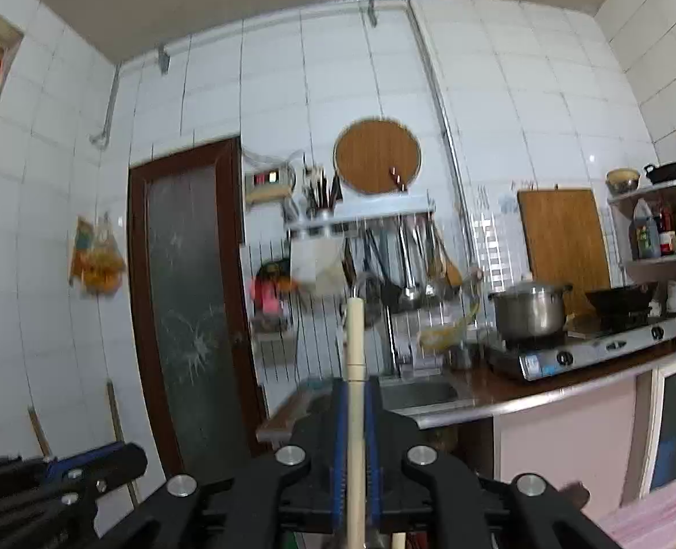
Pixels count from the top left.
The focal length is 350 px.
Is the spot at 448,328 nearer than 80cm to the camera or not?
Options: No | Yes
No

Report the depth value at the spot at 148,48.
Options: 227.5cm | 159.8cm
159.8cm

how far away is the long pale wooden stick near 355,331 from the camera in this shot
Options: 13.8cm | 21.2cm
13.8cm

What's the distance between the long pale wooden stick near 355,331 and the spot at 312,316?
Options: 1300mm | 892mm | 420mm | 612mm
1300mm

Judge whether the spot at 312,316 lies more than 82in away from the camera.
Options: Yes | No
No

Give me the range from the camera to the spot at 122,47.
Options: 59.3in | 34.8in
59.3in

